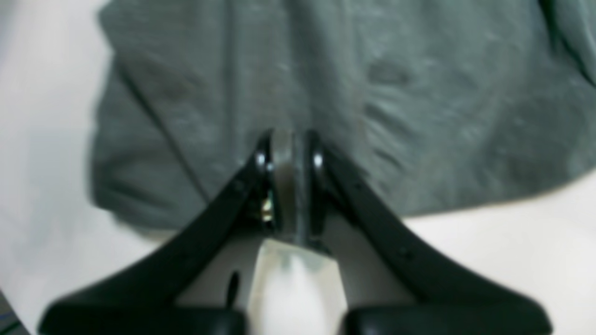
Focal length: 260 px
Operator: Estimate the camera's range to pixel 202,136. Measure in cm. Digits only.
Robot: 11.4
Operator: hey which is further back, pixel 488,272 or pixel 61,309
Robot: pixel 488,272
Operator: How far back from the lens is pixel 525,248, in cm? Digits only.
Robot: 13.7
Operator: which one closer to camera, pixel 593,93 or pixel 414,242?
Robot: pixel 414,242
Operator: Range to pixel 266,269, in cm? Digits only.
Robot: 13.6
